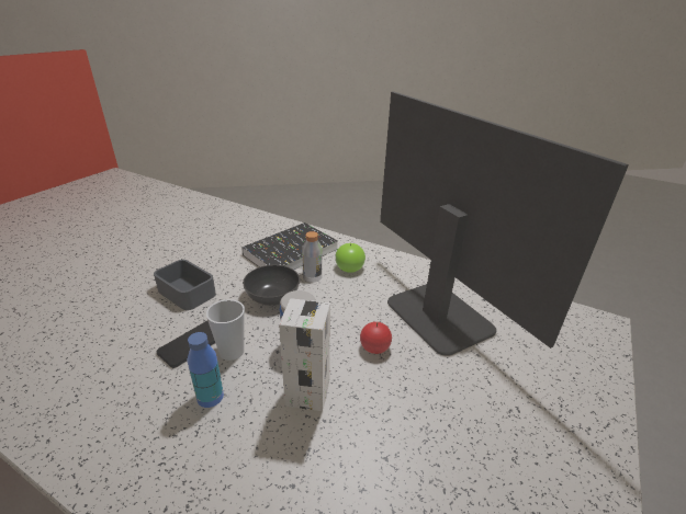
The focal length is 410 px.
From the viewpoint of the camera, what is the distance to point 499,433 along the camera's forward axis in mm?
706

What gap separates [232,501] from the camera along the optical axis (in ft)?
1.968

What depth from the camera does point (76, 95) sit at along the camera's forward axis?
1519mm

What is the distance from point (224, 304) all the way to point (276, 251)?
0.336 metres

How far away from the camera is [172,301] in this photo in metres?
0.982

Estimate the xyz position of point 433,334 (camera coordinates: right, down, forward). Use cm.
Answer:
(19.7, 17.1, 89.8)

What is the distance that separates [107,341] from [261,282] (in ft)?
1.172

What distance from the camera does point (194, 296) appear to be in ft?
3.133

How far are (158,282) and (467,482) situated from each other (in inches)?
30.78

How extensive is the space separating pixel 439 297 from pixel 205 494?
0.571 m

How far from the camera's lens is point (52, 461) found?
0.644 meters

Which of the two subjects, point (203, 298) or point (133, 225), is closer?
point (203, 298)

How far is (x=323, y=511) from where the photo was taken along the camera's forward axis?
1.940 ft

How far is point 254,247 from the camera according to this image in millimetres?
1156

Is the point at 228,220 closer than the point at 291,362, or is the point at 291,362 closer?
the point at 291,362

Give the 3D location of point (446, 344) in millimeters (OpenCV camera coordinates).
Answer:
(220, 188, 873)

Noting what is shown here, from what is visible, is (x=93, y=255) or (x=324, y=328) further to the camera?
(x=93, y=255)

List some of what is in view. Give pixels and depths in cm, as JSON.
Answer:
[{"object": "cup", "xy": [227, 331], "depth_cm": 78.1}, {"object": "book", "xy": [285, 247], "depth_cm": 116.1}, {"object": "box", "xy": [305, 353], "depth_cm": 66.3}, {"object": "bottle", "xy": [204, 370], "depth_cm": 68.8}]
